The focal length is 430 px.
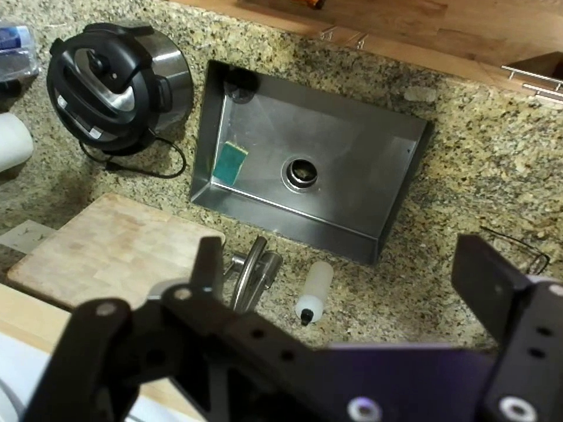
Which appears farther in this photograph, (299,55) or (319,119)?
(319,119)

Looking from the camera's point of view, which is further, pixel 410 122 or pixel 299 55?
pixel 410 122

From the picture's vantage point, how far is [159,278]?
96.6 cm

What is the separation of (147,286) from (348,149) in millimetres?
599

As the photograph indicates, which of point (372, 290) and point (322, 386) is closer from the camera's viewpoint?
point (322, 386)

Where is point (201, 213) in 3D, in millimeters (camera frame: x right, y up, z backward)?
(-215, -7, -1145)

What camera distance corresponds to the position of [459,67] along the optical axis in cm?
105.1

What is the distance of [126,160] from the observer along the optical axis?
3.704ft

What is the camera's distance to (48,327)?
0.52 m

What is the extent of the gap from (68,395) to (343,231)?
3.705 ft

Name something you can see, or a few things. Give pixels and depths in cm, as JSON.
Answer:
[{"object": "green sponge", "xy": [231, 163], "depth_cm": 121.4}, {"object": "electric pressure cooker", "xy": [118, 88], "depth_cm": 77.7}, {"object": "steel sink", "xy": [363, 163], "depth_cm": 112.0}, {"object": "granite countertop", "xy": [516, 163], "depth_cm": 88.8}, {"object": "white pump bottle", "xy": [317, 285], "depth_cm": 103.6}, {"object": "curved faucet", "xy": [249, 271], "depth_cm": 79.1}]

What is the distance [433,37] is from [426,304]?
1.01 meters

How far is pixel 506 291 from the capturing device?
131 mm

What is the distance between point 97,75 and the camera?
77.0 centimetres

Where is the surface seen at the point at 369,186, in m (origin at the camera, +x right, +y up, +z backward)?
(0.230, 0.065, -1.137)

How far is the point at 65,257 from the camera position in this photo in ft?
3.13

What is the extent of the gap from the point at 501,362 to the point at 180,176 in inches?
42.41

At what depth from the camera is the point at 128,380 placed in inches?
4.37
